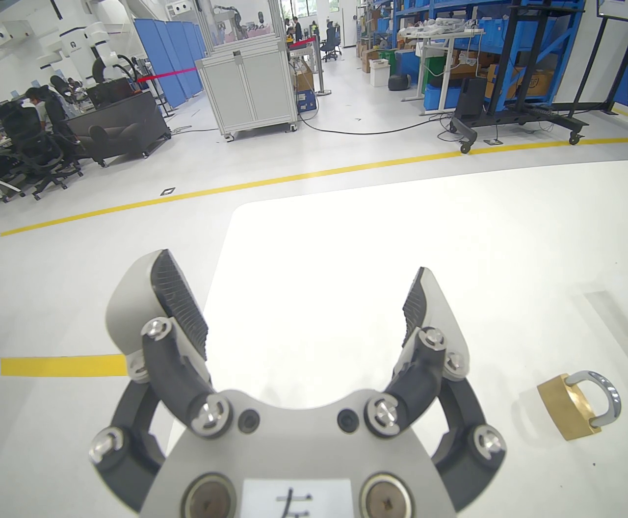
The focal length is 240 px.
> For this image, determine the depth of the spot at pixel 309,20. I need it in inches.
218.7
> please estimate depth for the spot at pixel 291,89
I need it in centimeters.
261.0
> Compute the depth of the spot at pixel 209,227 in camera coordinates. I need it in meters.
1.665
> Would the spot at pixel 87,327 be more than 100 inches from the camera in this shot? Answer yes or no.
no
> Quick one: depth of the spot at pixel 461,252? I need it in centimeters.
30.1
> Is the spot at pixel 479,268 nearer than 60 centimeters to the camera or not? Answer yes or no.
yes
